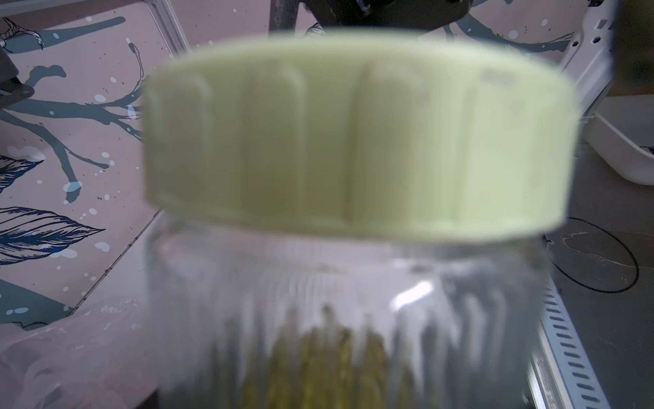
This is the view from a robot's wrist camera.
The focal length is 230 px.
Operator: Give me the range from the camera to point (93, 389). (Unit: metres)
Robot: 0.13 m
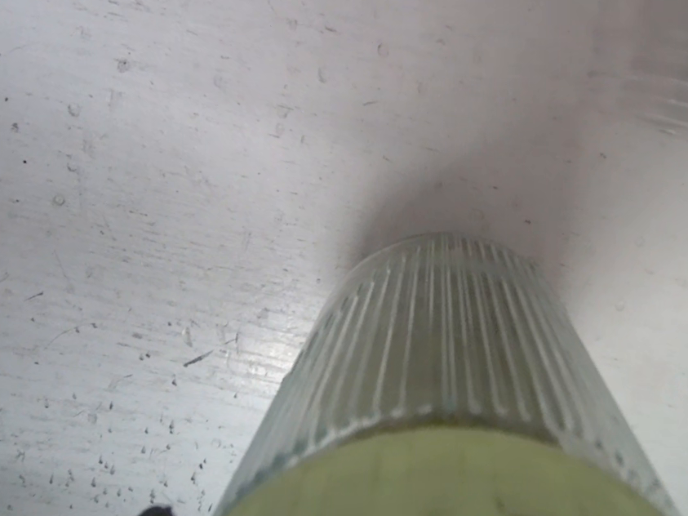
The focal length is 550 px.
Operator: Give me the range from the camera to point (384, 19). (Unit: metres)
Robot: 0.17 m
